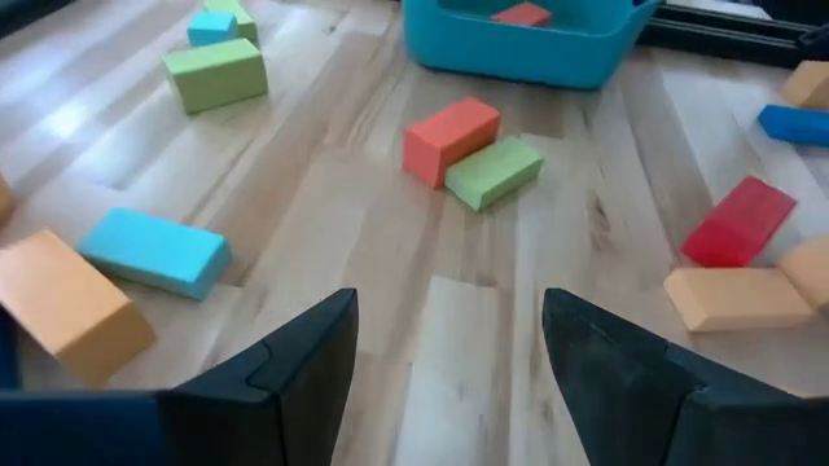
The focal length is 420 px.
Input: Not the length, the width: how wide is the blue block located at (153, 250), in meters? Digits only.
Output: 0.033
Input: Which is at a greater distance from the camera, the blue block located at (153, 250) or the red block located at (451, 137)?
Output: red block
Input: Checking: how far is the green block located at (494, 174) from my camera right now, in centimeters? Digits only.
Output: 25.3
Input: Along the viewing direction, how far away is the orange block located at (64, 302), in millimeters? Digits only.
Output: 158
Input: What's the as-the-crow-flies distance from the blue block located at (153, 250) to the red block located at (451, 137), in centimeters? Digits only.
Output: 16.6
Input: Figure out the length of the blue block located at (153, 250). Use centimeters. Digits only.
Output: 6.4
